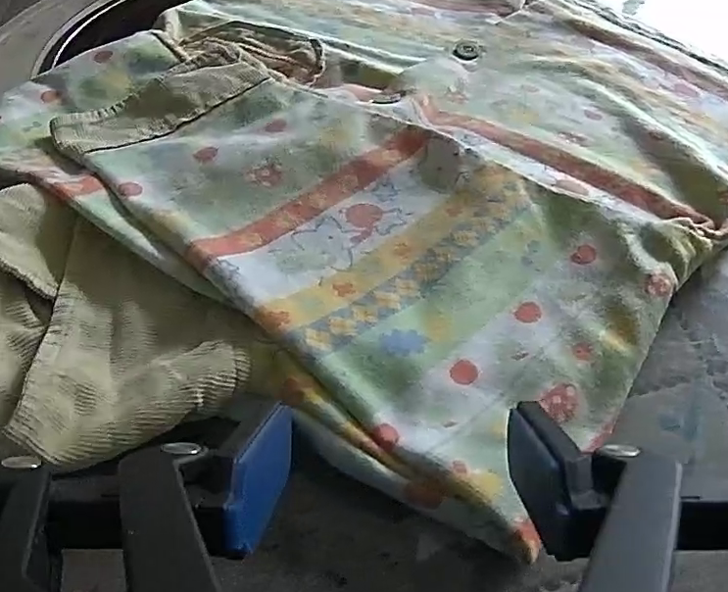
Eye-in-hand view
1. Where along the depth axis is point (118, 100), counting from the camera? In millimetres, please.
It's 313 millimetres away.
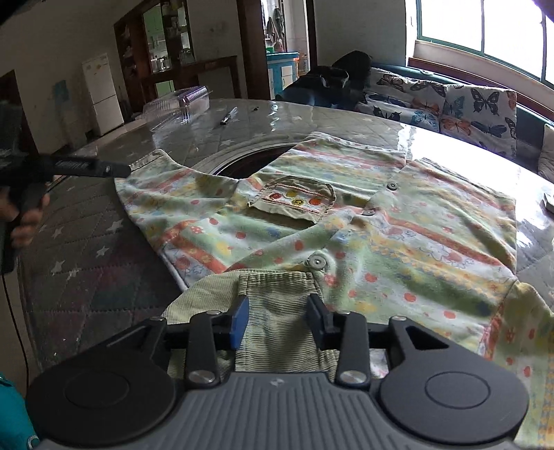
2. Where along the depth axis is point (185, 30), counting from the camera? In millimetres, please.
It's 2394 millimetres away.
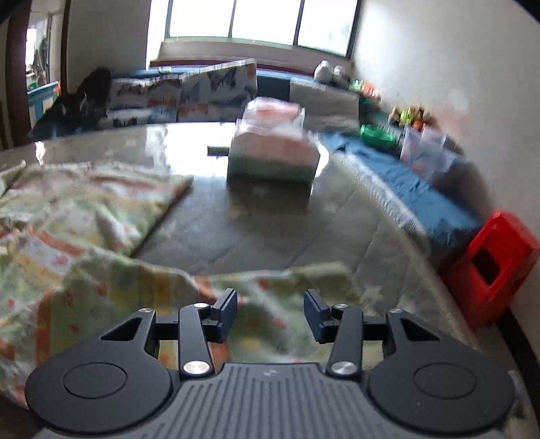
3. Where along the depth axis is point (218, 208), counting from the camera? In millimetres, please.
It's 270 millimetres away.
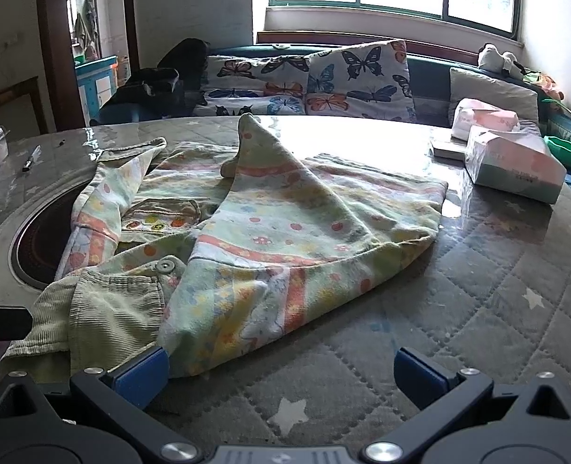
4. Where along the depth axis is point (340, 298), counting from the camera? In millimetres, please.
It's 205 millimetres away.
